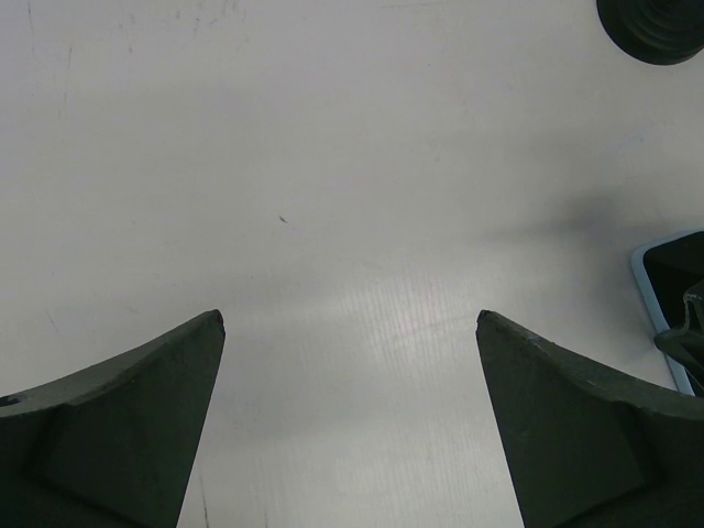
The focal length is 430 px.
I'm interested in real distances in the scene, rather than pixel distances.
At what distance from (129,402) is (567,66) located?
42.7 centimetres

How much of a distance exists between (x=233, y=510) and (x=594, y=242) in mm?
352

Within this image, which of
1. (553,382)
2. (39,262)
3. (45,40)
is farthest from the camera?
(45,40)

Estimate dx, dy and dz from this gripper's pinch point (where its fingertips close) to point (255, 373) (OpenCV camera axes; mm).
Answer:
(-72, 59, 172)

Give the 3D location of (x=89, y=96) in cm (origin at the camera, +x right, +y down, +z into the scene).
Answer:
(-21.0, -13.8, 33.8)

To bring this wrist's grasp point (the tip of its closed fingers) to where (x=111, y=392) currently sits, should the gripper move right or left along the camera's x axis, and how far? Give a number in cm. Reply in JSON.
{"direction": "left", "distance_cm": 4.5}

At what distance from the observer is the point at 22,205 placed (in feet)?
1.059

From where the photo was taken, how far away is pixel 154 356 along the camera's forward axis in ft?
0.329

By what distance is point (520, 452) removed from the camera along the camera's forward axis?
0.364 ft

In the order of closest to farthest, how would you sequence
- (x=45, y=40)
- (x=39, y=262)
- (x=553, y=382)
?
(x=553, y=382), (x=39, y=262), (x=45, y=40)

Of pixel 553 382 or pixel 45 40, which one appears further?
pixel 45 40

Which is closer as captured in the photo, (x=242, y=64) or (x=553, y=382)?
(x=553, y=382)

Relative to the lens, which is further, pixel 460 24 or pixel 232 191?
pixel 460 24

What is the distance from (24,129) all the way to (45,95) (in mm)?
31

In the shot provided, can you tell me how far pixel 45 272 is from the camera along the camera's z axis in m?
0.318

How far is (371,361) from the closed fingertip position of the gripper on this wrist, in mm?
188

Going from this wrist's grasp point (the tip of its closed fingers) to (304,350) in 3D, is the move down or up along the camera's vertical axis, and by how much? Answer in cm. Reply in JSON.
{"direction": "down", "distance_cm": 4.3}

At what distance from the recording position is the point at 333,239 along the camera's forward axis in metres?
0.339

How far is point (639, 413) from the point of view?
65 mm

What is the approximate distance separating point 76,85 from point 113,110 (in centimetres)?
3.6

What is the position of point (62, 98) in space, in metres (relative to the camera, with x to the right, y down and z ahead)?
(-0.230, -0.136, 0.336)

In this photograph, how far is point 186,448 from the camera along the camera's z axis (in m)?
0.116

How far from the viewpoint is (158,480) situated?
100 mm

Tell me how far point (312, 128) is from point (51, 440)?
318 millimetres

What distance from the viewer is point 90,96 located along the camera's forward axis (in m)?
0.338

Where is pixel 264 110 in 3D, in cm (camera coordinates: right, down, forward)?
(-7.3, -13.0, 34.8)

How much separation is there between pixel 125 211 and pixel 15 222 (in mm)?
80
